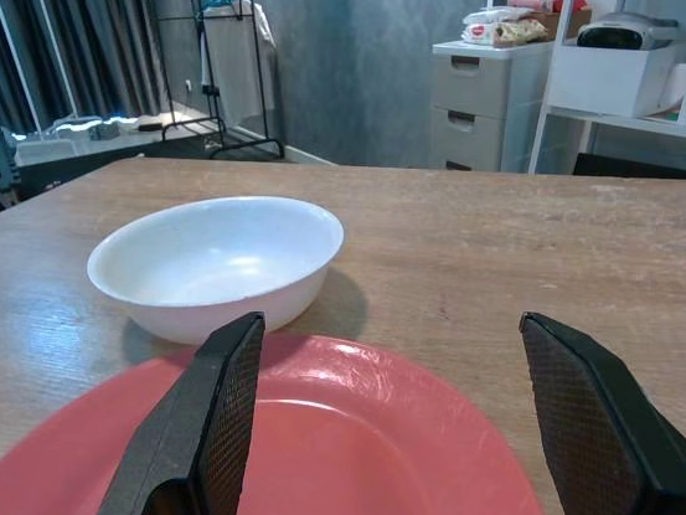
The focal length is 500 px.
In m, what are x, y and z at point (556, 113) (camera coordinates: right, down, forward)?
(0.528, -0.356, 1.258)

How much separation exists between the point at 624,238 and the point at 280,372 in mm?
302

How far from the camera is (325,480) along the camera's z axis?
0.196 metres

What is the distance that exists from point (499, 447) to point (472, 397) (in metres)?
0.047

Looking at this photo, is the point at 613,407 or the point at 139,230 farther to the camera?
the point at 139,230

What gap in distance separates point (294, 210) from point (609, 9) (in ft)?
4.436

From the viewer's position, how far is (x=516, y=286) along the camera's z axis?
1.106 feet

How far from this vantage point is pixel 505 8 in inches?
55.95

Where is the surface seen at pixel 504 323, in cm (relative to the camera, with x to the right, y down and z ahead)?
(9.5, 3.9, 29.8)

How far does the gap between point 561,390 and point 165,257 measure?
30.1 cm

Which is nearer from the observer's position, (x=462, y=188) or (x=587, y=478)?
(x=587, y=478)

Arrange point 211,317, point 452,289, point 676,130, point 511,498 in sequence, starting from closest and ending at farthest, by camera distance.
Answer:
point 511,498
point 211,317
point 452,289
point 676,130

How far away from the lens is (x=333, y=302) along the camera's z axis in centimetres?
32.5

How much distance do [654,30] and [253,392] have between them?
1.321 metres

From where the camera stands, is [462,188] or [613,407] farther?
[462,188]

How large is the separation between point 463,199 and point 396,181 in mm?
85

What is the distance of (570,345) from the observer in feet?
0.283

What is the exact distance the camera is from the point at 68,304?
1.110 ft

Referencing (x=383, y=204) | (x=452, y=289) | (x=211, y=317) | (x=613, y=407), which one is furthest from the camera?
(x=383, y=204)

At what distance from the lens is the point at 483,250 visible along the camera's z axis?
38.8 cm

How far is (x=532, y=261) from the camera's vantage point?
1.208 feet

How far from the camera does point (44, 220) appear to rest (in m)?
0.494

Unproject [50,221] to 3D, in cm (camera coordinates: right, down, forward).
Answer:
(-28.5, -3.5, 48.9)
